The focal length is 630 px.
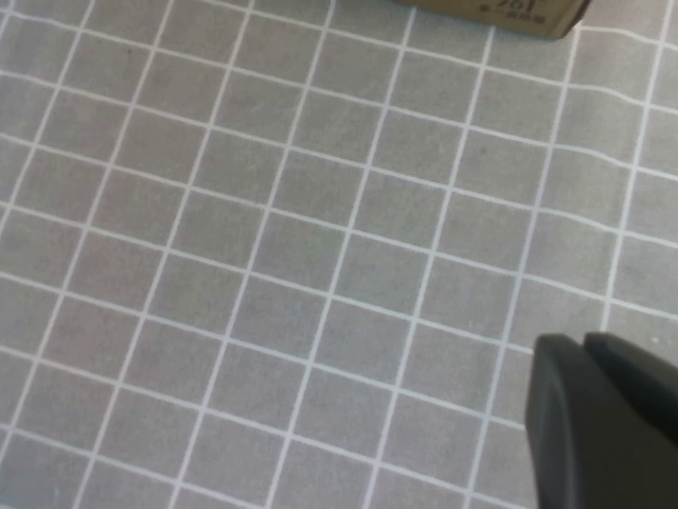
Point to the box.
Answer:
(509, 12)

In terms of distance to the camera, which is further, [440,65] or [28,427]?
[440,65]

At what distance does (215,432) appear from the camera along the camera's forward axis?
1.109ft

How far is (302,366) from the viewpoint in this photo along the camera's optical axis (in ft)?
1.126

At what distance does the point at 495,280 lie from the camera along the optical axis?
348 millimetres

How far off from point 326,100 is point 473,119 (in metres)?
0.086

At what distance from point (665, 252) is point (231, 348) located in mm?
241

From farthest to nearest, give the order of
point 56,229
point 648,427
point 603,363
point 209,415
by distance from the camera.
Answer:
1. point 56,229
2. point 209,415
3. point 603,363
4. point 648,427

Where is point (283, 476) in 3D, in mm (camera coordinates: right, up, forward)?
(-24, -111, 332)

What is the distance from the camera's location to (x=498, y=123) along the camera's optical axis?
0.369 m

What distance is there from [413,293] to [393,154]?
8.2 centimetres

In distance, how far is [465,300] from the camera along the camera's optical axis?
13.65 inches

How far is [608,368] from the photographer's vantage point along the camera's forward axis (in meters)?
0.095

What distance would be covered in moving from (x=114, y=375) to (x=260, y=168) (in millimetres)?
141

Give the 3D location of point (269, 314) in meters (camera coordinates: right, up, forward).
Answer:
(-0.033, -0.029, 0.350)

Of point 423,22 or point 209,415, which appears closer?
point 209,415

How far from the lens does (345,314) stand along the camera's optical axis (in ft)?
1.143

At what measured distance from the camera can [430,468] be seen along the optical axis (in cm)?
32.9
